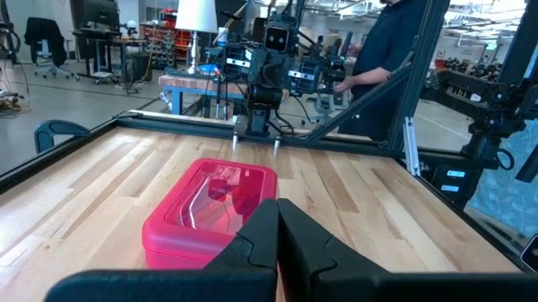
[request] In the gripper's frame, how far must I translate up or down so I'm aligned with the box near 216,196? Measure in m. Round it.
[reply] down by 0.12
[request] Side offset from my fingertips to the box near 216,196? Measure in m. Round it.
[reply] left by 0.06
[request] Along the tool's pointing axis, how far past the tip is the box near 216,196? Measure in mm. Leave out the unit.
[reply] 264
